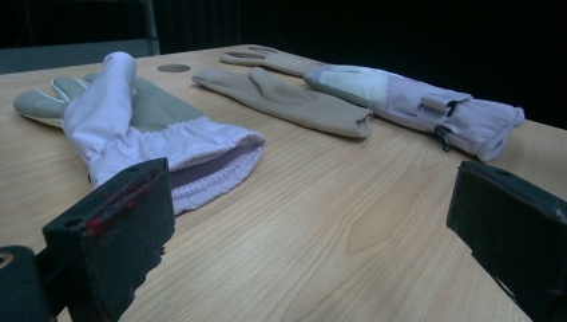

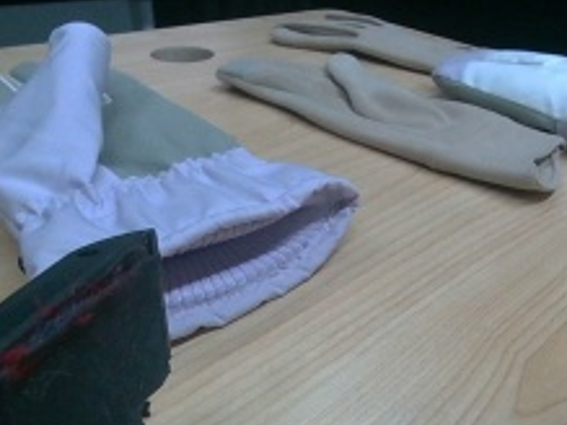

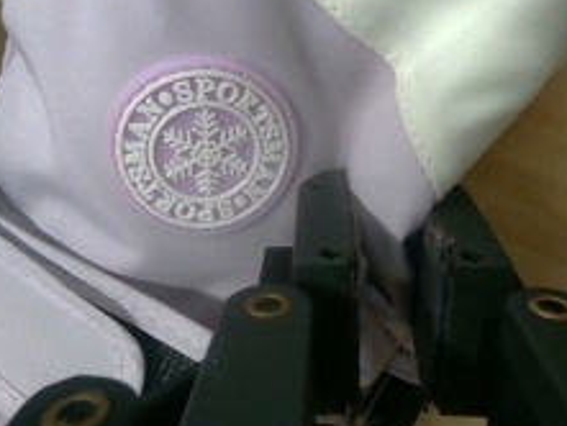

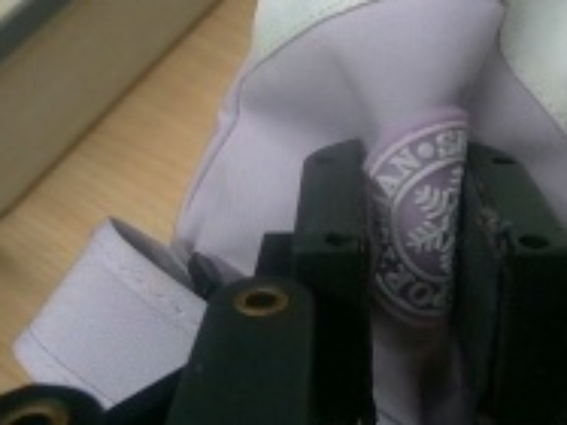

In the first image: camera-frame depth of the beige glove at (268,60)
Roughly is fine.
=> 48 centimeters
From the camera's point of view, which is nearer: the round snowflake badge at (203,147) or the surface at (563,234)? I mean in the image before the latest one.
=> The round snowflake badge at (203,147)
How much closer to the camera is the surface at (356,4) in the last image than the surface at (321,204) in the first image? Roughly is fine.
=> 12 centimeters
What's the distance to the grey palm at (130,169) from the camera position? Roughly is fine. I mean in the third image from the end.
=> 24 centimeters
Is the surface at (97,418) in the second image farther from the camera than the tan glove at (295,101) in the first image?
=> Nope
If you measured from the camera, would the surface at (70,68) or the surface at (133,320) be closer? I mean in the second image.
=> The surface at (133,320)
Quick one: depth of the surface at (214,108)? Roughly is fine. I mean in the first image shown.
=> 33 centimeters
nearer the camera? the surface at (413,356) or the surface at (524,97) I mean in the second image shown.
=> The surface at (413,356)
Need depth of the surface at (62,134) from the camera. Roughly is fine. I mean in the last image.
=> 35 centimeters
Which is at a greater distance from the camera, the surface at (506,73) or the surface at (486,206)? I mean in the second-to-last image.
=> The surface at (486,206)
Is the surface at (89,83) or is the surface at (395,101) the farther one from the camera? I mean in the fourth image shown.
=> The surface at (89,83)
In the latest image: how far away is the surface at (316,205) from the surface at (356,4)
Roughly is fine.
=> 3 centimeters
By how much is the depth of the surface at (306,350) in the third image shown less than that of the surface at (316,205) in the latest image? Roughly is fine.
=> 2 centimeters
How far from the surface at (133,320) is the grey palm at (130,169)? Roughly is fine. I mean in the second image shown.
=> 17 centimeters
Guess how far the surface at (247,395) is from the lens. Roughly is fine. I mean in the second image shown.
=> 17 centimeters
